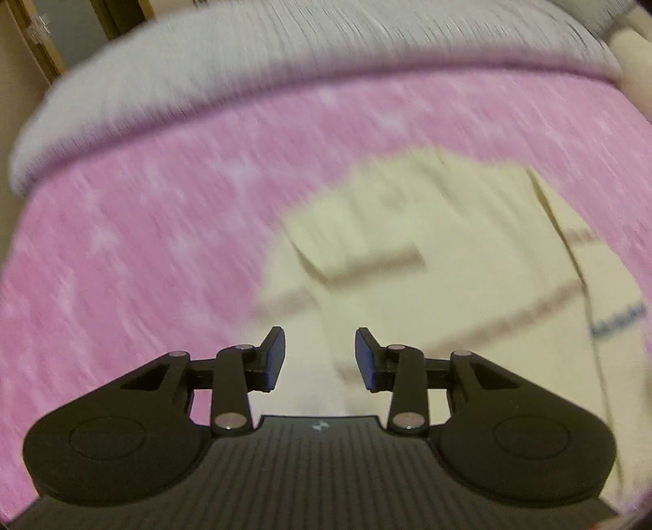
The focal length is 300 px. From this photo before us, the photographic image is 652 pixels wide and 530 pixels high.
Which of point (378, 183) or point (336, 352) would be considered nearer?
point (336, 352)

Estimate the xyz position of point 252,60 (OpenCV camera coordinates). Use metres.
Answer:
(-0.136, -0.404, 0.508)

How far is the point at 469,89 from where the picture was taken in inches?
20.24

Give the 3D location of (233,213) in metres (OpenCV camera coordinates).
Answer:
(-0.122, -0.067, 0.418)

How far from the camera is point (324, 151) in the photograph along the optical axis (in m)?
0.45

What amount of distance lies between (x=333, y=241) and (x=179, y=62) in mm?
543

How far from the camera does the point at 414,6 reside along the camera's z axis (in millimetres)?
521

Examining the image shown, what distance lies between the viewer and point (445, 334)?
11.45 inches

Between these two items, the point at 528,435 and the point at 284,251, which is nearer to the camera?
the point at 528,435

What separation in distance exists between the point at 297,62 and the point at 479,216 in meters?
0.45

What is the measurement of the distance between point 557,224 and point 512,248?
0.345 ft

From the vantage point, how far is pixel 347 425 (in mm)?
61

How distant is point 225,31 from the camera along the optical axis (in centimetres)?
53.1

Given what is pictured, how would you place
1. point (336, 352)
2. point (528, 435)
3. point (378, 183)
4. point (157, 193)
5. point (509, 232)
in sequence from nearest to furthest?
point (528, 435)
point (336, 352)
point (509, 232)
point (378, 183)
point (157, 193)

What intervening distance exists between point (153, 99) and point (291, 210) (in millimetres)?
433

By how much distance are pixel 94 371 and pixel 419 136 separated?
60.9 cm

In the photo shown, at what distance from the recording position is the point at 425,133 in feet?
1.49

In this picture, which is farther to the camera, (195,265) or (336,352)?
(195,265)

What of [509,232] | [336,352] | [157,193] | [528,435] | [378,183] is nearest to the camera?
[528,435]

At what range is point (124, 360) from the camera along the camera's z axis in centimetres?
32.3

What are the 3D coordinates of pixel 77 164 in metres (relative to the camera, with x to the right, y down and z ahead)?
(-0.601, -0.237, 0.548)

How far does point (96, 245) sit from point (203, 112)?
34.9cm

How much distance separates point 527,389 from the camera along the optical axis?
0.206 feet
